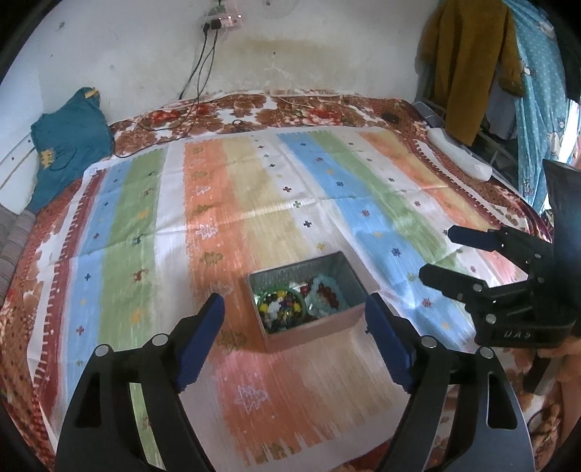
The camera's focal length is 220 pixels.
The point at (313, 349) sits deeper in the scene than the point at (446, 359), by 22 centimetres.
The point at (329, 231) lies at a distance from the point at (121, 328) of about 41 centimetres.
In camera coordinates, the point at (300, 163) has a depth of 59 centimetres.
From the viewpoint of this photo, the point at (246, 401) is 21 centimetres away.
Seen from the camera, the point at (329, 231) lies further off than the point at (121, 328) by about 18 centimetres.
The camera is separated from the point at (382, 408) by 21 centimetres.
